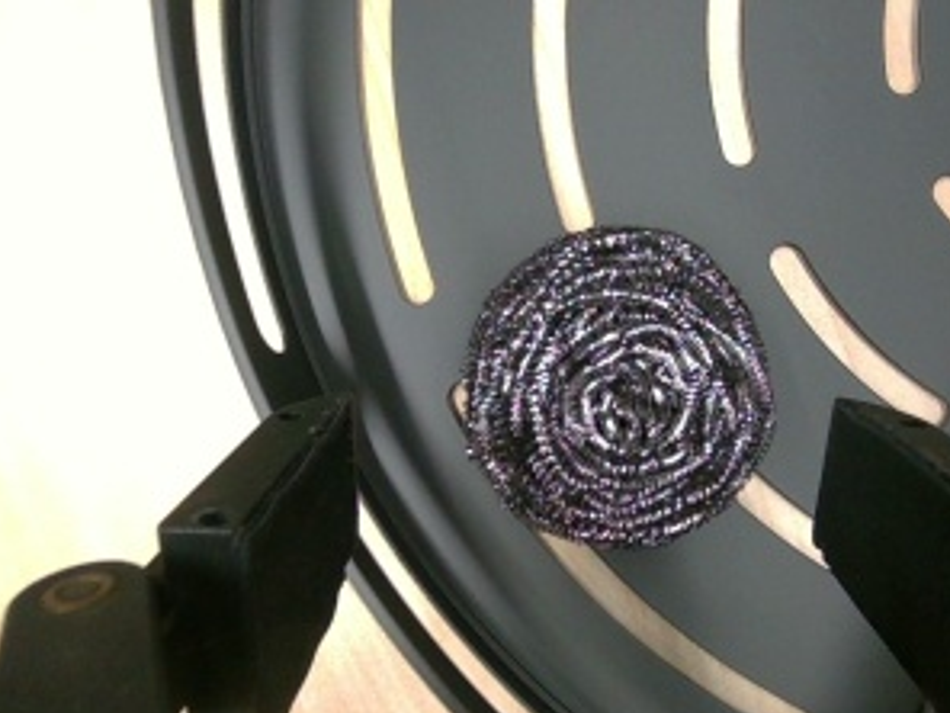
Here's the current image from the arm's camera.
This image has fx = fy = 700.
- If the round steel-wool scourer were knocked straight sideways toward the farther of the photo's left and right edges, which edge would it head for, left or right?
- left
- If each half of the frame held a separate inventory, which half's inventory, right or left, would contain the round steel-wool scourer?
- right
